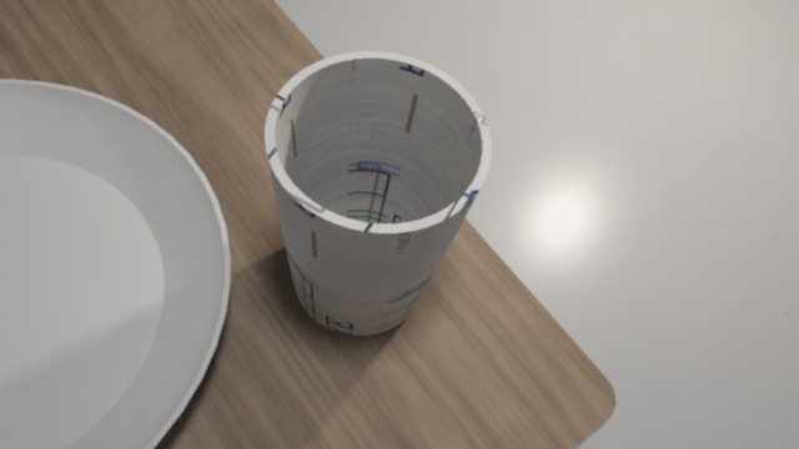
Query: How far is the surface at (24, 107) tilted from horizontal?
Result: 36 degrees
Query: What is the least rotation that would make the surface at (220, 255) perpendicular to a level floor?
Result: 46 degrees
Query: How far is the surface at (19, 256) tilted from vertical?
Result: 90 degrees
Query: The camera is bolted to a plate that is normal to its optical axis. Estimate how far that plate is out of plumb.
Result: 58 degrees
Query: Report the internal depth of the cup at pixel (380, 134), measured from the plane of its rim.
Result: 5.2 inches
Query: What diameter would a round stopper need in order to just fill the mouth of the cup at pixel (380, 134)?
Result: 3.5 inches
